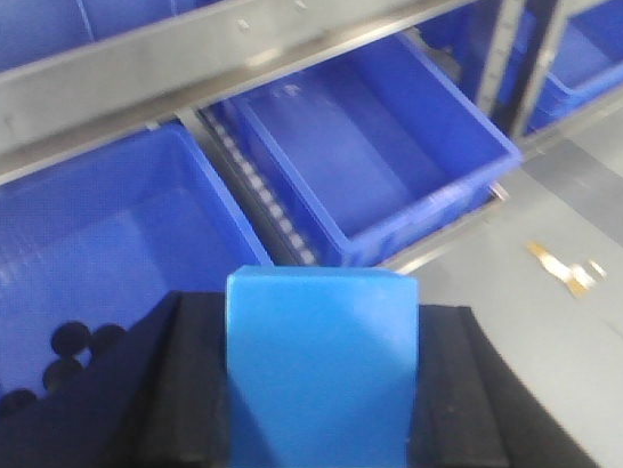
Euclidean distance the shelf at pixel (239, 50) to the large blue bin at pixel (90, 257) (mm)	514
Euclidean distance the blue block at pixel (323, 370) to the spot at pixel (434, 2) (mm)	699
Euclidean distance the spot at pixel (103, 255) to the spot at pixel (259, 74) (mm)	470
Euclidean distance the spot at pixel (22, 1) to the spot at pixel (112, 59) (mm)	104
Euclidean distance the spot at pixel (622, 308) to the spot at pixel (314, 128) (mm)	833
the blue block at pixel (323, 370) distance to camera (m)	0.11
